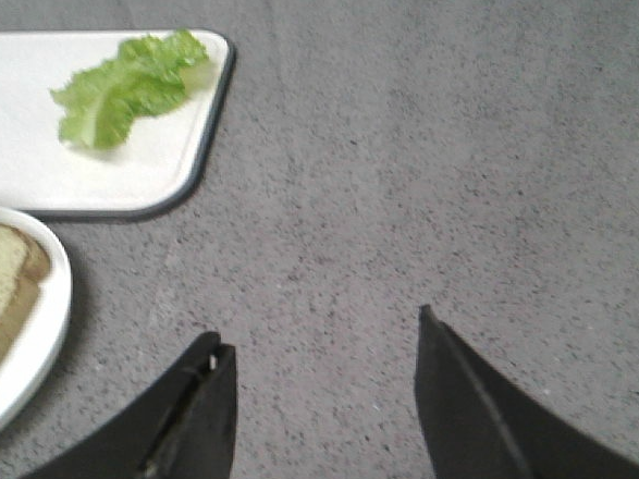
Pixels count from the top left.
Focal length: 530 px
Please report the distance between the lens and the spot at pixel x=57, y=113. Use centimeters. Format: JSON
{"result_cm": 44.5}
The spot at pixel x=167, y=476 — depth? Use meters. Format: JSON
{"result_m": 0.067}
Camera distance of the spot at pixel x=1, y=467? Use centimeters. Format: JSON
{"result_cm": 26.8}
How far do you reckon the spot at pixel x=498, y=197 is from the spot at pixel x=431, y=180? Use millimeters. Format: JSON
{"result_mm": 46}
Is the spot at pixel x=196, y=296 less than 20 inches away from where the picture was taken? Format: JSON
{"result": true}
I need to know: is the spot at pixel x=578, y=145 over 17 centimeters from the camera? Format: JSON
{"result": true}
